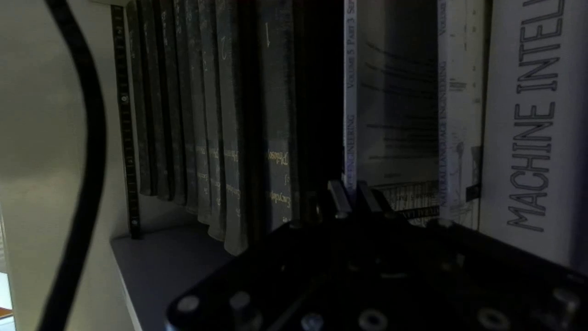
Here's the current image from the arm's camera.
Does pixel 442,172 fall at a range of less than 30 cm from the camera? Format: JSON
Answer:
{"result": true}
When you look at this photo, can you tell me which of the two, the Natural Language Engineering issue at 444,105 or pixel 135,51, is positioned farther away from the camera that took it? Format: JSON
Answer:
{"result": "pixel 135,51"}
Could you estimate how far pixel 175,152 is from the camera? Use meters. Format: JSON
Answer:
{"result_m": 0.404}
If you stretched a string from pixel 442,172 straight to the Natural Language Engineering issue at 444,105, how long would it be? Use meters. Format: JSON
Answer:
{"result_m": 0.032}
